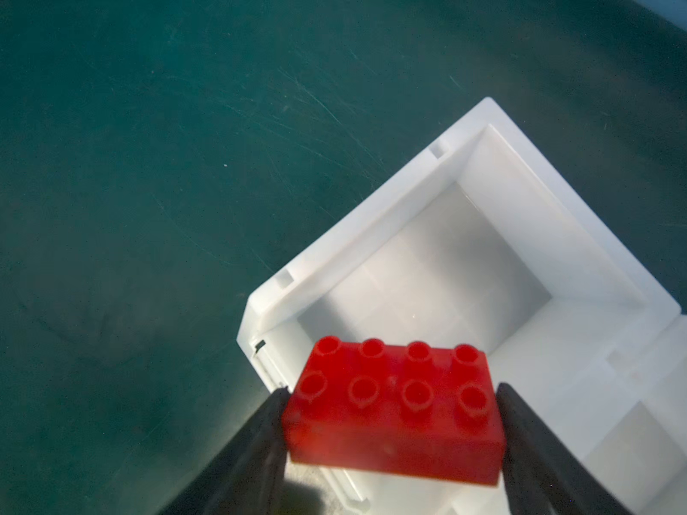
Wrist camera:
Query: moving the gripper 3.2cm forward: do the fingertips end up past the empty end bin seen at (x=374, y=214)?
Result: no
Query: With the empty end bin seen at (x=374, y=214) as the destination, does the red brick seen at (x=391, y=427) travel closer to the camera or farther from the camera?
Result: farther
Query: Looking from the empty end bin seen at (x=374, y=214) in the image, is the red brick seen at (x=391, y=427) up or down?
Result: down
